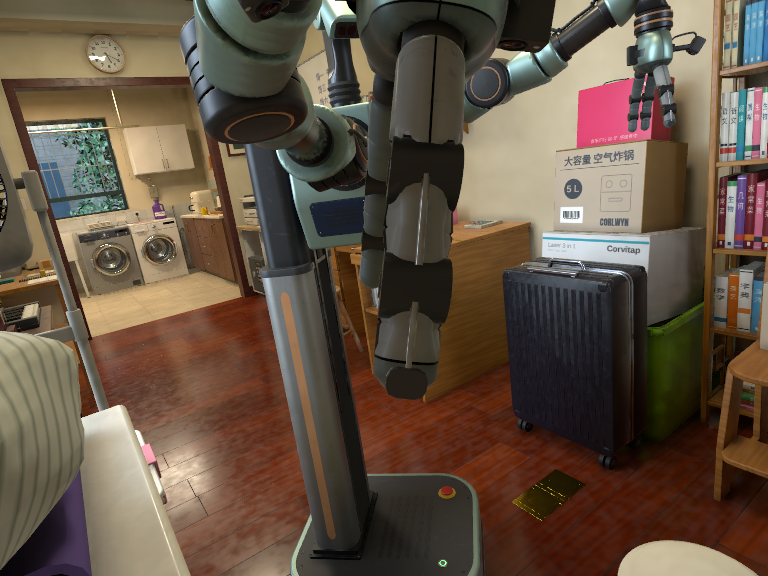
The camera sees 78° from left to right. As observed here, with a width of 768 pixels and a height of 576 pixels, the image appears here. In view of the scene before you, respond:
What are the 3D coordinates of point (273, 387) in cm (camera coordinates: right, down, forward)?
(-64.1, 57.7, 272.9)

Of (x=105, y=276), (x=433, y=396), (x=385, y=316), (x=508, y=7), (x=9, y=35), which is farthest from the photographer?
(x=105, y=276)

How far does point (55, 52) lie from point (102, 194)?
3.32m

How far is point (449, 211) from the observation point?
13.5 cm

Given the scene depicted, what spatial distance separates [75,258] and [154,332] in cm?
285.0

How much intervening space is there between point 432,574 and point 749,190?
1554 millimetres

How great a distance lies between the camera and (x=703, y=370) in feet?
5.89

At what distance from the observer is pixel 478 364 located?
248.8 cm

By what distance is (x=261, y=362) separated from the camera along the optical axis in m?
3.14

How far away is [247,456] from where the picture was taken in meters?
2.07

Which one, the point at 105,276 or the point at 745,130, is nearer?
the point at 745,130

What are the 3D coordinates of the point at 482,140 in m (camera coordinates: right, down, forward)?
(0.573, -0.858, 2.734)

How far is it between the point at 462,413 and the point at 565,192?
3.513 feet

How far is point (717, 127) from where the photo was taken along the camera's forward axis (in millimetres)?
1569

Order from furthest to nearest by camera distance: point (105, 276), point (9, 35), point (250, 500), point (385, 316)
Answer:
point (105, 276) > point (9, 35) > point (250, 500) > point (385, 316)

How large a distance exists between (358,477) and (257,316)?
10.654ft

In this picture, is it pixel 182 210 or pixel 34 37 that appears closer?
pixel 34 37

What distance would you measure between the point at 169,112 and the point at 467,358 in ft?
21.72

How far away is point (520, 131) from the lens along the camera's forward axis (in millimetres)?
2508

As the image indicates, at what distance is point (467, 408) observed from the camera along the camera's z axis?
220.4cm

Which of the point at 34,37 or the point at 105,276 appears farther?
the point at 105,276

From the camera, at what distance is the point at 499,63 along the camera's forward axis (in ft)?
3.08

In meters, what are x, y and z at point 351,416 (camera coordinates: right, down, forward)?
(-0.082, 0.323, 1.180)
